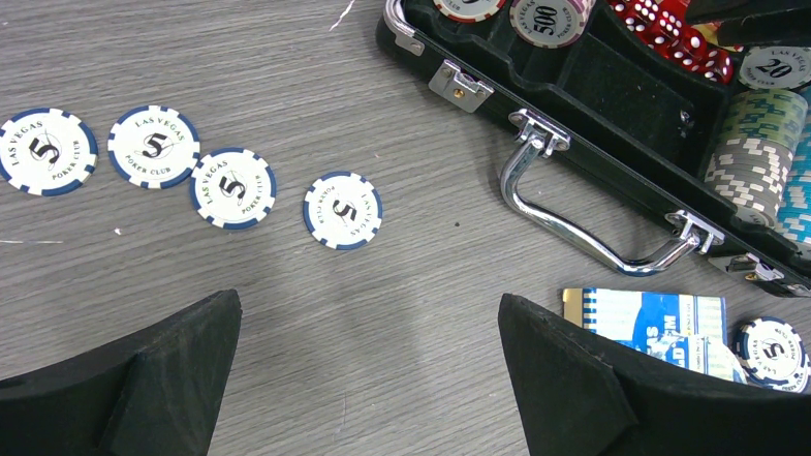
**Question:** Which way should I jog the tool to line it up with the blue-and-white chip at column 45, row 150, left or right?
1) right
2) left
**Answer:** 2

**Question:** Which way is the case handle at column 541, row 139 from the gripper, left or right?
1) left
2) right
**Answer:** 2

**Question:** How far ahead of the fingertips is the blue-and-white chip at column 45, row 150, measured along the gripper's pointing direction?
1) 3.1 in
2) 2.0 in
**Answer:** 1

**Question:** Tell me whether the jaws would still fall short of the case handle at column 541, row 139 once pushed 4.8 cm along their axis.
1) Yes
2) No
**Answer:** 1

